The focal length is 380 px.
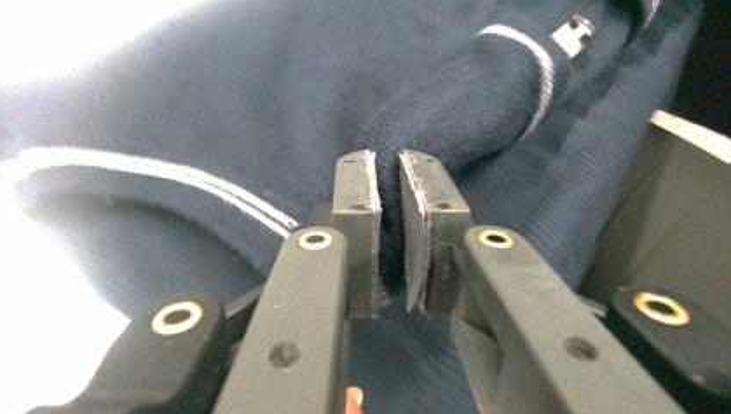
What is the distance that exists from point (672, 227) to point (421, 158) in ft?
1.004

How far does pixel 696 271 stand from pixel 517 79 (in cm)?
25.3

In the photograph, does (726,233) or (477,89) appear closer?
(477,89)

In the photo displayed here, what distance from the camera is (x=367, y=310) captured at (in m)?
0.098

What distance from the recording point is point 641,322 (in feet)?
0.194

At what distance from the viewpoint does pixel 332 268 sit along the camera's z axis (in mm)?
70

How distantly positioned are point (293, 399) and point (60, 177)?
0.149 meters

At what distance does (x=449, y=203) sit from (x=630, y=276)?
29.4cm

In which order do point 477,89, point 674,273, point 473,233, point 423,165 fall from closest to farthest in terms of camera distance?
1. point 473,233
2. point 423,165
3. point 477,89
4. point 674,273

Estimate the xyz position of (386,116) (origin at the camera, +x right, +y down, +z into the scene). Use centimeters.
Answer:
(0.8, -3.3, 13.9)

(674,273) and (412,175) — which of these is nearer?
(412,175)

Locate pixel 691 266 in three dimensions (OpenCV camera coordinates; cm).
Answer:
(25.5, 4.6, 29.4)

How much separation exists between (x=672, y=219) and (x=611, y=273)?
0.071m

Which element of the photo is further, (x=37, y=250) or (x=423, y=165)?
(x=37, y=250)

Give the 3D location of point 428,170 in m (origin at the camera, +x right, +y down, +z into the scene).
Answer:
(0.018, -0.011, 0.111)

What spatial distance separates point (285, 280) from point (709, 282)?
13.95 inches

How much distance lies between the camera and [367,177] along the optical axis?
4.19 inches

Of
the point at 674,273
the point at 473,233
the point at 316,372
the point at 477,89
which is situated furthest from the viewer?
the point at 674,273

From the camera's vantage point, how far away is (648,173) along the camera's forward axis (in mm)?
336

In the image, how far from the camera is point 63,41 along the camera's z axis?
0.786ft

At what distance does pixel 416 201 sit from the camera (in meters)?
0.096

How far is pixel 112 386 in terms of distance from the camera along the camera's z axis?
4.9 centimetres

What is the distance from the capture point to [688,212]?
314 millimetres
